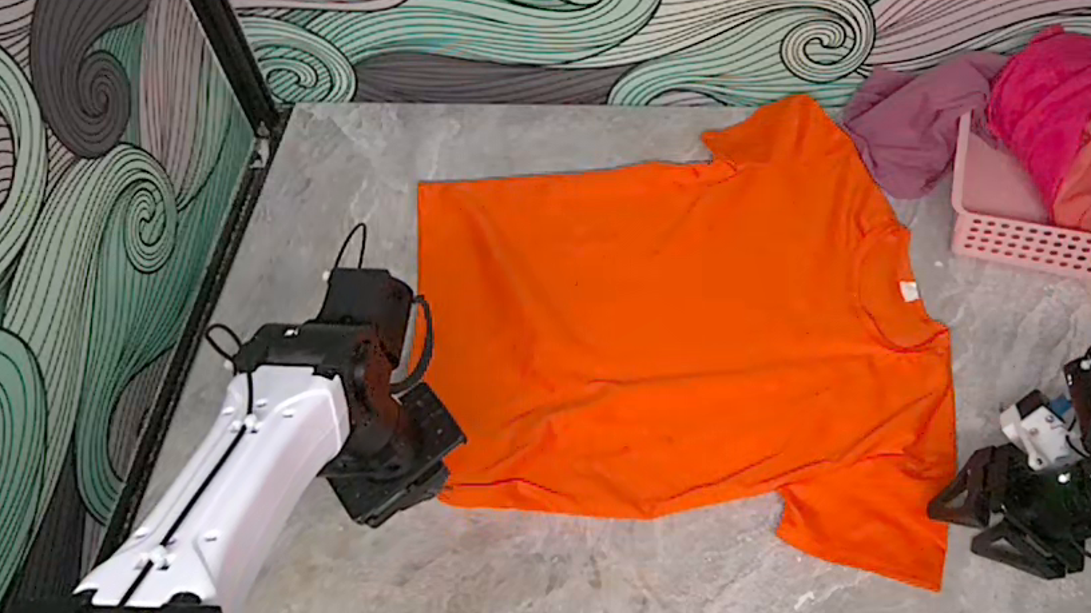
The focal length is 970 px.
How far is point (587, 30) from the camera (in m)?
1.178
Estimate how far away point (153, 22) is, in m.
1.041
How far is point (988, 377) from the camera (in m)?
0.990
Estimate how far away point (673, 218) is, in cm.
110.8
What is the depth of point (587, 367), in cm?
100.5
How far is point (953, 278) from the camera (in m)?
1.079
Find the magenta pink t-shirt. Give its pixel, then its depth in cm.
(1051, 95), 108.9 cm
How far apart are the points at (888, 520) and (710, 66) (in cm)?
58.4
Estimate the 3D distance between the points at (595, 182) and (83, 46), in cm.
53.8
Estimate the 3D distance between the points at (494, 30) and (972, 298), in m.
0.647
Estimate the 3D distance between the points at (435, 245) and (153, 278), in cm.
29.3
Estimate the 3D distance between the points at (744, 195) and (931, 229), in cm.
21.9
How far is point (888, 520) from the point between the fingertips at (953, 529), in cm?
6.0
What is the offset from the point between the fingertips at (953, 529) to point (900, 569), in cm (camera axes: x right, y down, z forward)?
-4.7, 3.7, 0.2
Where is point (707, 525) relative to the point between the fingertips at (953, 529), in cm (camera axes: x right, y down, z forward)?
-22.0, 0.6, 2.9
